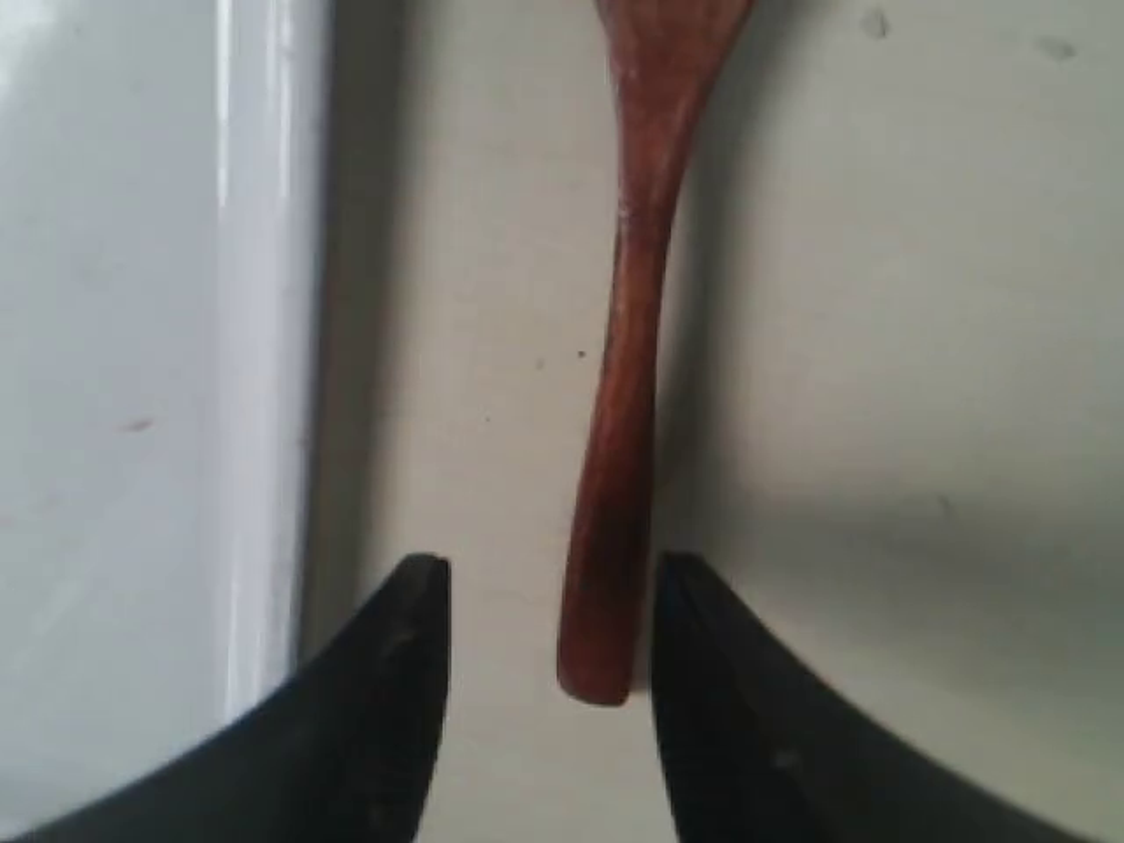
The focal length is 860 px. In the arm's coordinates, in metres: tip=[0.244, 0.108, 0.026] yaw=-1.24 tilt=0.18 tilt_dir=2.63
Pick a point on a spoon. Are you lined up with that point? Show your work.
Spoon: pixel (631, 389)
Where the gripper would land: (579, 484)
Error right in the picture ≈ 0.007 m
Error up in the picture ≈ 0.019 m
Picture right, in the arm's axes = (cos(yaw), sin(yaw)) = (cos(-1.24), sin(-1.24)) = (0.325, -0.946)
Picture up, in the arm's axes = (-sin(yaw), cos(yaw)) = (0.946, 0.325)
Move = error right × picture right + error up × picture up = 0.007 × (0.325, -0.946) + 0.019 × (0.946, 0.325) = (0.020, 0.000) m
Goal = tip + move = (0.244, 0.108) + (0.020, 0.000) = (0.264, 0.108) m
Length of the move = √(0.020² + 0.000²) = 0.02000 m
Lined up (within 0.02 m)? 0.02000 ≥ 0.02, so no
